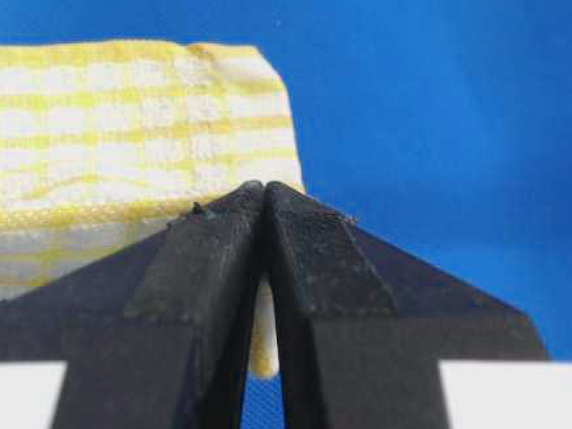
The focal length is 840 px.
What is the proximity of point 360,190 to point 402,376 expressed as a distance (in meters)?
0.183

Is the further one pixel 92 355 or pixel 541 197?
pixel 541 197

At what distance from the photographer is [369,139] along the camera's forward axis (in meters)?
0.264

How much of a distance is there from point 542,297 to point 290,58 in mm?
107

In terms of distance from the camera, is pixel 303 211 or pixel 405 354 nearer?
pixel 405 354

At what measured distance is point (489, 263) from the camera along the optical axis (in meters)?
0.256

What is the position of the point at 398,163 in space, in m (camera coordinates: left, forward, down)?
(-0.035, 0.263, -0.016)

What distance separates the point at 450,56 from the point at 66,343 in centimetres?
22.7

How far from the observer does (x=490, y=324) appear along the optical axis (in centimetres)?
8.1

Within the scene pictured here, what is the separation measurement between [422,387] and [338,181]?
184 mm

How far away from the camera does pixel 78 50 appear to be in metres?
0.228

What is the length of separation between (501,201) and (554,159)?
0.026 meters

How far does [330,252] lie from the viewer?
0.351 ft

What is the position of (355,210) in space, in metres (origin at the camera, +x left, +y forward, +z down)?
(-0.021, 0.253, -0.001)

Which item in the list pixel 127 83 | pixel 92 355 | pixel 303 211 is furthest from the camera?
pixel 127 83

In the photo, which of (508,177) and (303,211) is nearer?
(303,211)

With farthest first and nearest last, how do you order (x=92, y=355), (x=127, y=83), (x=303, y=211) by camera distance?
(x=127, y=83) > (x=303, y=211) > (x=92, y=355)

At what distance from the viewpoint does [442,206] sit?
0.852 feet

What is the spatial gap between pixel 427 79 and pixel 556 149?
4.8 cm

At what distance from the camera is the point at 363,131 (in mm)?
264

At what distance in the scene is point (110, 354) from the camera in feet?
0.248

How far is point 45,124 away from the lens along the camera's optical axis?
8.57 inches

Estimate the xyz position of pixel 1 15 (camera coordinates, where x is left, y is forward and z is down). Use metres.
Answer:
(0.088, 0.254, -0.062)
